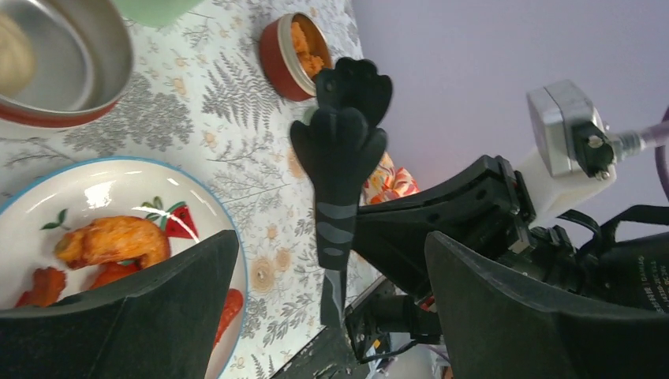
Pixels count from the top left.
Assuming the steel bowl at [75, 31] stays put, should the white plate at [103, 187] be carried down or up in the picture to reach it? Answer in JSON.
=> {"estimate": "up"}
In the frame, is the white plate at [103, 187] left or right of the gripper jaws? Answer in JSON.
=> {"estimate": "left"}
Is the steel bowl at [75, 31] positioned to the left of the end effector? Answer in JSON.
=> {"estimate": true}
